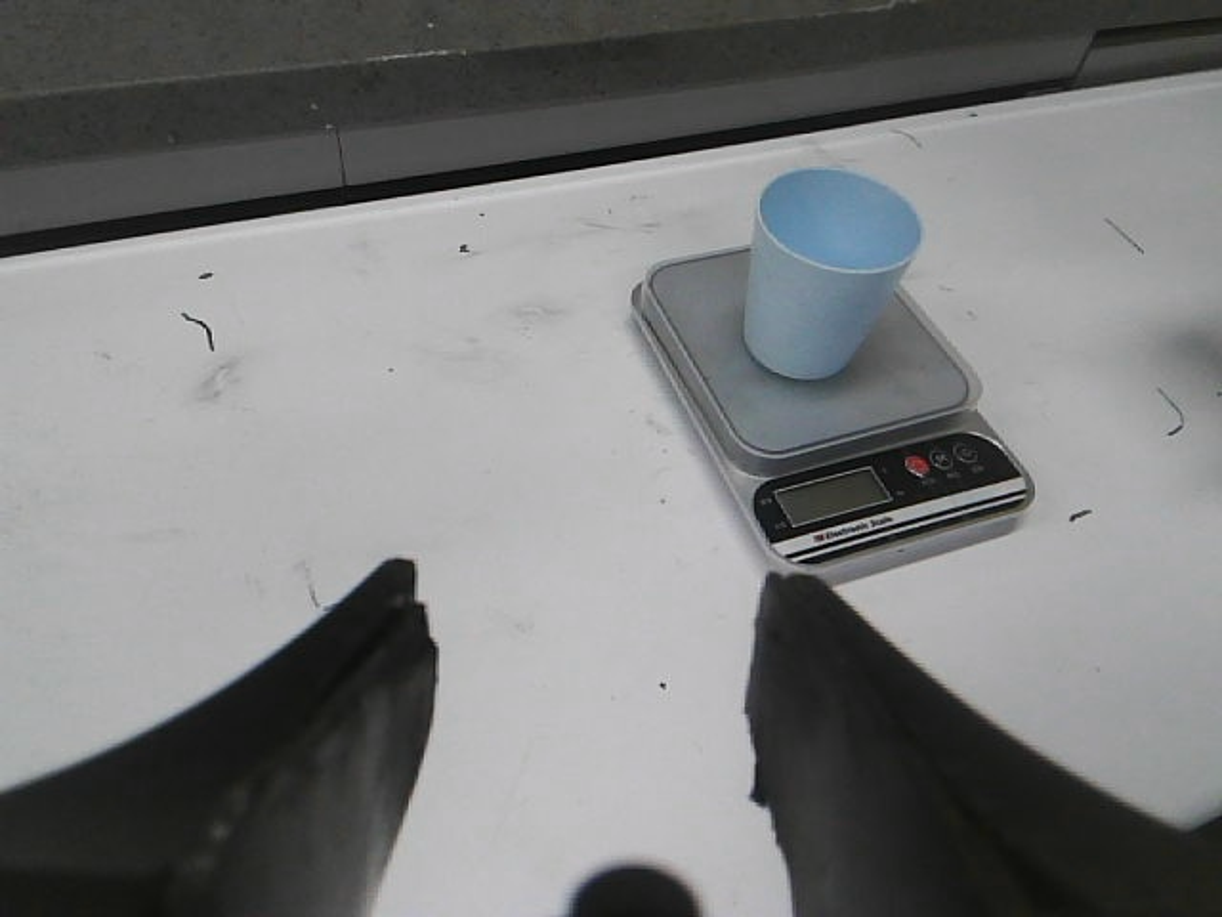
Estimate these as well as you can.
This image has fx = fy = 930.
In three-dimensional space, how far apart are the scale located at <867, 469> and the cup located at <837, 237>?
Somewhere around 11.4 cm.
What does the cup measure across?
The cup: about 6.8 cm.
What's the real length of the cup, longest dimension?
Around 10.0 cm long.
